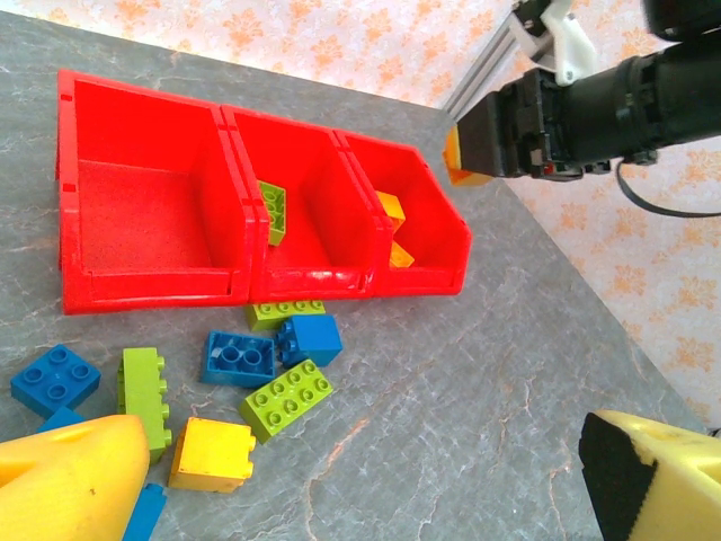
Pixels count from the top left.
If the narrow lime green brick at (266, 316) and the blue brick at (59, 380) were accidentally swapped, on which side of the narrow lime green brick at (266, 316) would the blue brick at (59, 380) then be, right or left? right
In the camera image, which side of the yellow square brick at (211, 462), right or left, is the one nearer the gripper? right
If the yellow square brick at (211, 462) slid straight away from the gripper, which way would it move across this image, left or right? left
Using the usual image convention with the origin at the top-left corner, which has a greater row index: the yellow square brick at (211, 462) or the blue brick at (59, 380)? the yellow square brick
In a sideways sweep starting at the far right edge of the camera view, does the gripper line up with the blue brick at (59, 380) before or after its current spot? after
